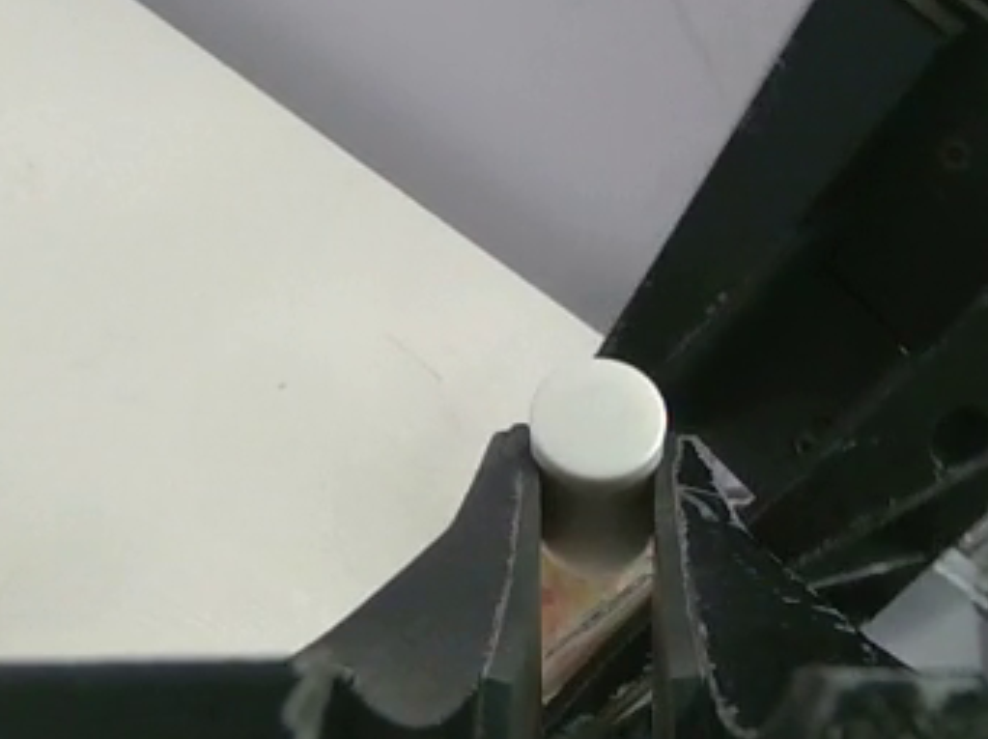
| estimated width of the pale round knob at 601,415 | 1.3 centimetres |
